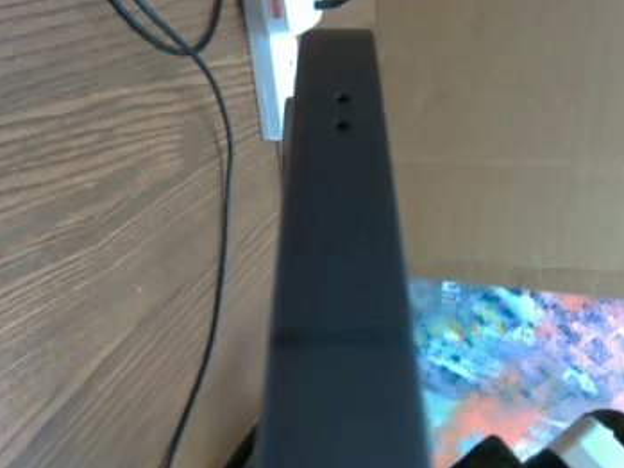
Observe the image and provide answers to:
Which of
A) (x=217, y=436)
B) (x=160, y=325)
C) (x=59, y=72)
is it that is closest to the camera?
(x=59, y=72)

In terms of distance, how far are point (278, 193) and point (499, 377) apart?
661 millimetres

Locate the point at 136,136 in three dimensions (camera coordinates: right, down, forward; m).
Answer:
(-0.124, -0.069, 0.422)

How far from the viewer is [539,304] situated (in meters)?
0.977

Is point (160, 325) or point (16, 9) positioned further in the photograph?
point (160, 325)

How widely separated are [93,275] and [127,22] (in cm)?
17.3

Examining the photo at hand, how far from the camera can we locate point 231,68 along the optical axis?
1.743ft

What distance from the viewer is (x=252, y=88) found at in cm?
56.7

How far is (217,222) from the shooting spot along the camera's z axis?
0.525m

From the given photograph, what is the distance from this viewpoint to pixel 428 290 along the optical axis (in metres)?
1.051

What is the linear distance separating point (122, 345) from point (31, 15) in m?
0.220

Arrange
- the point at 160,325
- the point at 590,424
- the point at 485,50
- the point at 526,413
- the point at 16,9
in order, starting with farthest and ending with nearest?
the point at 526,413, the point at 485,50, the point at 160,325, the point at 16,9, the point at 590,424

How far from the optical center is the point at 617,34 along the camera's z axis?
78.0cm

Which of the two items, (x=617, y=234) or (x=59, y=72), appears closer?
(x=59, y=72)

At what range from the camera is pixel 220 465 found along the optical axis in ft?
1.814

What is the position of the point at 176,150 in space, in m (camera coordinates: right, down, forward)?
(-0.106, -0.064, 0.464)

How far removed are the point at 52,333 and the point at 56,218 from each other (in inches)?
2.77

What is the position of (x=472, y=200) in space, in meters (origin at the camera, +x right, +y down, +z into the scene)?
(0.265, -0.054, 0.949)

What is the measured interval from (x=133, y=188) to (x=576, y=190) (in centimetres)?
70.5

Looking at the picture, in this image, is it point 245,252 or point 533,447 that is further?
point 533,447

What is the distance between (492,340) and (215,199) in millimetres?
699

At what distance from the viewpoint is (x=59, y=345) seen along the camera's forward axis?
36.7 cm

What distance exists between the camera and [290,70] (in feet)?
1.909
